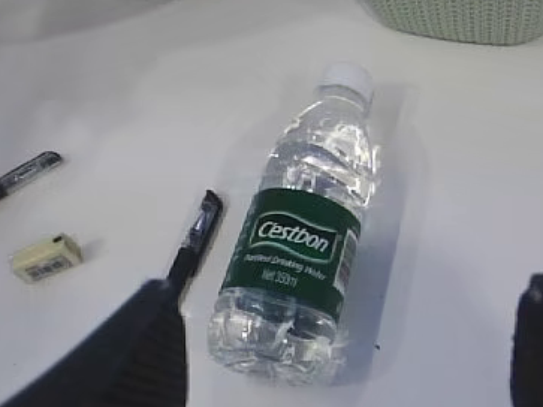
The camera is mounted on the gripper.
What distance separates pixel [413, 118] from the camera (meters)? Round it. 0.44
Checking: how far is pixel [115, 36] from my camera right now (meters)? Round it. 0.53
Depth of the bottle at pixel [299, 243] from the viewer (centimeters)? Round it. 35
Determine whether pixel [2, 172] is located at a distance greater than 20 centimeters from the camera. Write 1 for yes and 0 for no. 1
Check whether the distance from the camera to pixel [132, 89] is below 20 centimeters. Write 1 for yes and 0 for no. 0
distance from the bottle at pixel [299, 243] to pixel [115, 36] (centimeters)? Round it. 26
